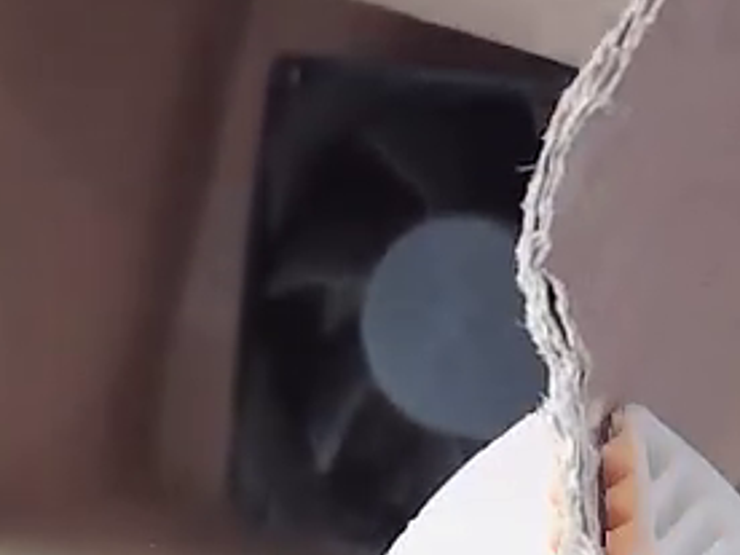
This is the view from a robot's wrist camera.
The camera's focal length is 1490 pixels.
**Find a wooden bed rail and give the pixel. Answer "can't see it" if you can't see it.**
can't see it

**How far away does the fan located at (x=400, y=317) sit from the point where this was shot? A rough figure will do. Answer "can't see it" if you can't see it.**
Approximately 268 millimetres

